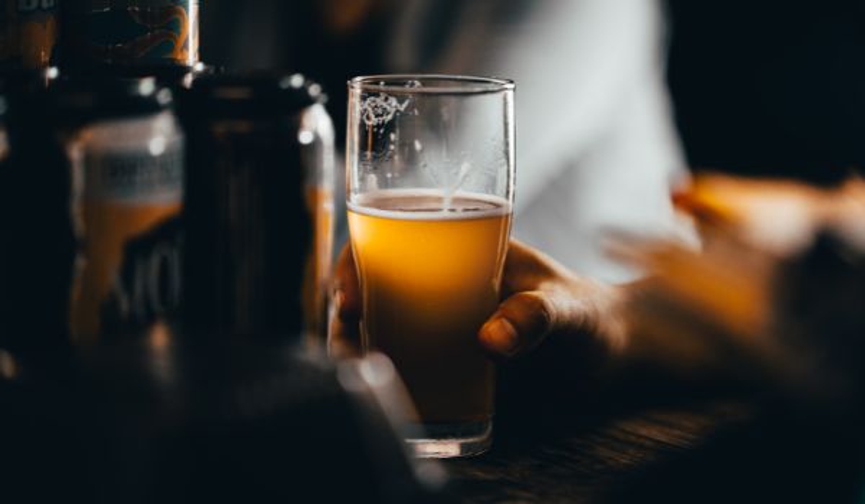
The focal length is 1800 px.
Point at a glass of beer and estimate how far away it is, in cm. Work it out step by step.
Position in the image: (433, 239)
Edge pixels: (424, 75), (444, 455)
Size in pixels = √((444 − 424)² + (455 − 75)²) = 381 px
Actual size ≈ 15.0 cm
Depth = focal length × actual size / size in pixels = 1800 × 15.0 / 381 = 70.9 cm
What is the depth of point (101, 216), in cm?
58.1
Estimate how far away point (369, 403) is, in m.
0.52
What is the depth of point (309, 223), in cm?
61.5
